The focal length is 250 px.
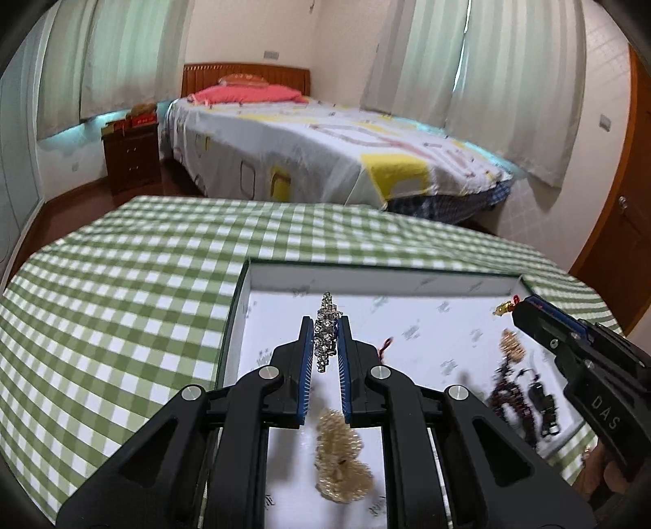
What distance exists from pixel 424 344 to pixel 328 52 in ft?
9.09

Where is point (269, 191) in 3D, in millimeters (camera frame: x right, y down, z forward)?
(-143, -182, 615)

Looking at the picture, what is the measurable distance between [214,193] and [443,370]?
1.02 meters

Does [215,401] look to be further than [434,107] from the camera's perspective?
No

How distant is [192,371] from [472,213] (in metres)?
1.20

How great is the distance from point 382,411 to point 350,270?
0.16 metres

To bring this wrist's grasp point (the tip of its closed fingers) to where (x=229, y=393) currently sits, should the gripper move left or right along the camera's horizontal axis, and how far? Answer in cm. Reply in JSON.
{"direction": "left", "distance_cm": 3.2}

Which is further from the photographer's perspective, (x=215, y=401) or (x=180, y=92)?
(x=180, y=92)

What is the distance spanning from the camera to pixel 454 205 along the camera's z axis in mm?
760

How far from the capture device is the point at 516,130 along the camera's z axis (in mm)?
1014

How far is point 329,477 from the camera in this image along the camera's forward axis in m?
0.10

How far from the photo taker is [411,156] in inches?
20.05

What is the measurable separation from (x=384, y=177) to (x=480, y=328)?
0.32 m

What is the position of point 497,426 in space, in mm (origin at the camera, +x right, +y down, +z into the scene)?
(50, 48, 49)

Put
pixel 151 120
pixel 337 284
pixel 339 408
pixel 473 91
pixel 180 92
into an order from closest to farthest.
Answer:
pixel 339 408 < pixel 337 284 < pixel 473 91 < pixel 151 120 < pixel 180 92

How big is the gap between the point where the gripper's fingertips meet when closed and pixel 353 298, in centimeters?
10.5

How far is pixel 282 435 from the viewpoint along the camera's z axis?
0.13 metres

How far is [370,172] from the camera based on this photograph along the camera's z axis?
0.41 meters

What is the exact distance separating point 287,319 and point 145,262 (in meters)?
0.17

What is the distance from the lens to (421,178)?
51.2cm

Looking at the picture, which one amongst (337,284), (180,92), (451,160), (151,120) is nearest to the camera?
(337,284)

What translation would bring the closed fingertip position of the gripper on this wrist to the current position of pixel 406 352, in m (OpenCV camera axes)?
(0.067, 0.040, 0.062)

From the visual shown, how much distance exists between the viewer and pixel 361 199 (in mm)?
428

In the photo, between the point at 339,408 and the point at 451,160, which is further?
the point at 451,160

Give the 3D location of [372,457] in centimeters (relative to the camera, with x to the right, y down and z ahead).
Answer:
(3.0, 12.3, 12.1)

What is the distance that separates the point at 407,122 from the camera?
157.6 centimetres

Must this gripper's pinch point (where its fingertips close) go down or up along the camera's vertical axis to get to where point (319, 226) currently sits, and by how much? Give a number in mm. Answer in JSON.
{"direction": "up", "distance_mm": 84}
